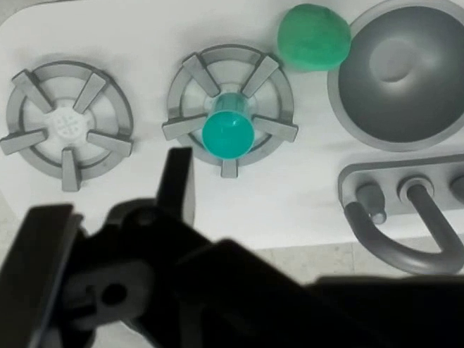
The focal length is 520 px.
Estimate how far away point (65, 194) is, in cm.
61.5
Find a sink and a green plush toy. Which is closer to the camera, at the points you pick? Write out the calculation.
Sink: at (422, 82), depth ≈ 55.0 cm
Green plush toy: at (315, 37), depth ≈ 49.2 cm
Depths: 49.2 < 55.0
Closer: green plush toy
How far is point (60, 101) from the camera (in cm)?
56.3
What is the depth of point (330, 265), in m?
1.256
